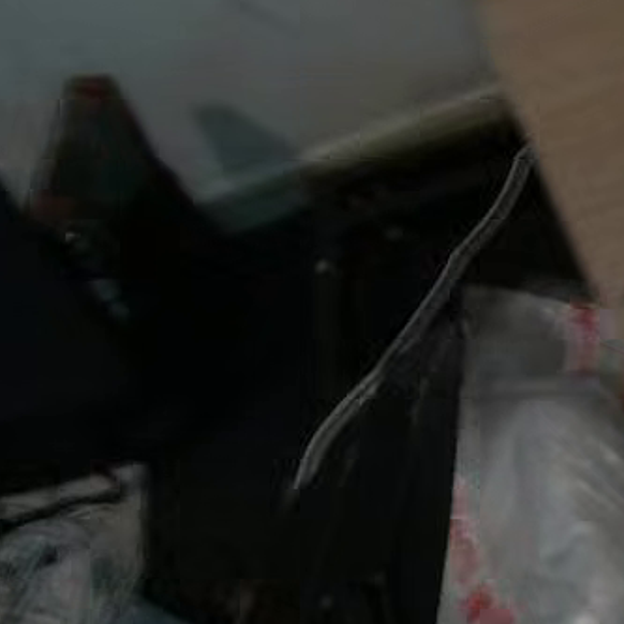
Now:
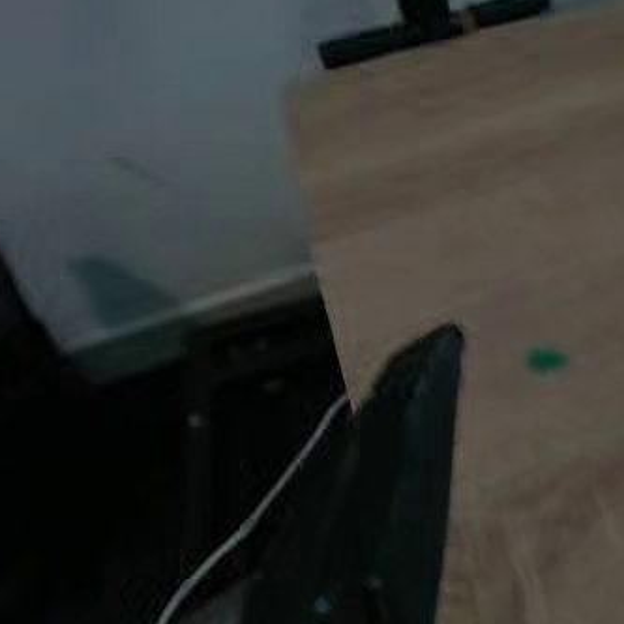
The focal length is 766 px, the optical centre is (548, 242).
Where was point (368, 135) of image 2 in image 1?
out of view
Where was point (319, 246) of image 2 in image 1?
[486, 6]
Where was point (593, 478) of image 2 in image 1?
out of view
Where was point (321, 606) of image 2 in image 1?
on the gripper
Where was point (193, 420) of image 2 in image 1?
[321, 266]
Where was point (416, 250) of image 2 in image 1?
[608, 0]
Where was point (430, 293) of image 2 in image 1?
out of view
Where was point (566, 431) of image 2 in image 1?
out of view
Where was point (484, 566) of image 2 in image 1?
out of view
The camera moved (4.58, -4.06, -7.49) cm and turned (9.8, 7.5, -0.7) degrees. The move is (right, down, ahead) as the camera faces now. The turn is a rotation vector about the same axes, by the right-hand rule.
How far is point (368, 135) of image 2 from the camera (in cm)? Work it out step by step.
Same point in image 1: out of view, so can't triangulate
Depth by eye ≈ 42.4 cm
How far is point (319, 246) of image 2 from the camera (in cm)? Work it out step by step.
Same point in image 1: (486, 6)
Lens distortion: small
With the camera's turn undone = (486, 6) rotated by (-9.8, -7.5, 0.7) degrees = (389, 139)
Parallax in y = 139 - 246 = -107 px
Pixels from centre = 139 - 242 = -103 px
Depth = (focal length × move down - pixels from centre × move ahead) / parallax = (766 × (-4.06) - (-103) × (-7.49)) / (-107) = (-3109.96 - 771.47) / (-107) = -3881.43 / (-107) = 36.3 cm
